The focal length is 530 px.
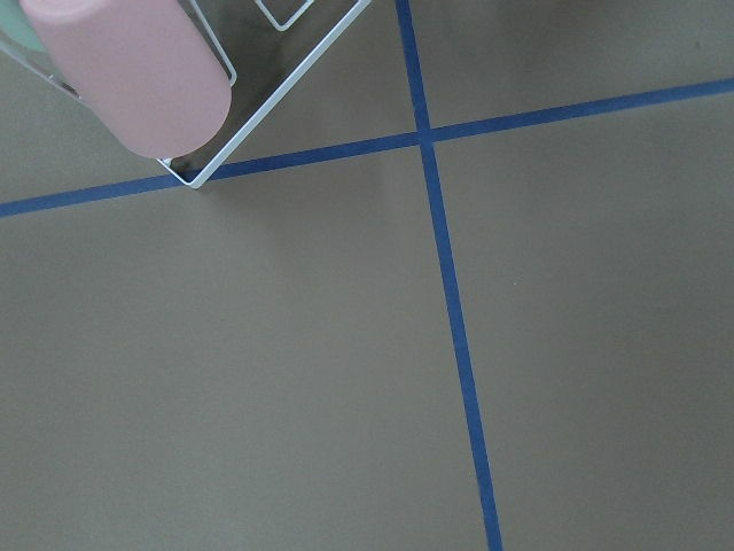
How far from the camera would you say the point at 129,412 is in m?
0.383

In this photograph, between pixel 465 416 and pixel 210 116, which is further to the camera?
pixel 465 416

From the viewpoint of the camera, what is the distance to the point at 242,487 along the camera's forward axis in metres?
0.380

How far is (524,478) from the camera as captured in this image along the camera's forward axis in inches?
14.86

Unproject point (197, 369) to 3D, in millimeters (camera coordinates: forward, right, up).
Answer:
(383, -122, -65)

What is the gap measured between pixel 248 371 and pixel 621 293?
0.891 feet

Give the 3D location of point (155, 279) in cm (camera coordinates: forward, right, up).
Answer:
(38.5, -15.3, -0.1)

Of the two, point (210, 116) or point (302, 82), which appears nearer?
point (210, 116)

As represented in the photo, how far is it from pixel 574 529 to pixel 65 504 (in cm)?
36.3

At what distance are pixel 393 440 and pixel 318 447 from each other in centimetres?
5.4

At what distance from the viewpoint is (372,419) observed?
1.247 ft

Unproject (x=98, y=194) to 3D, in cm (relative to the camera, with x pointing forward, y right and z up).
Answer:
(38.7, -19.6, 6.1)

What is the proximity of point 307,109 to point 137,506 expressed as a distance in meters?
0.311

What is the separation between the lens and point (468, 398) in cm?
38.0

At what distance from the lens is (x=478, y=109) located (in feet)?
1.262

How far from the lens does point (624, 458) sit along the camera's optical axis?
0.376 meters

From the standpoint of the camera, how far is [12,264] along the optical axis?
387 mm

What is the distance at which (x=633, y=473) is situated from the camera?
37.6 cm

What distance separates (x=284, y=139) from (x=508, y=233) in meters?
0.175

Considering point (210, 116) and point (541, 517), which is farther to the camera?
point (541, 517)

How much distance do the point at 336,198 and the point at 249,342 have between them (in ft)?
0.398
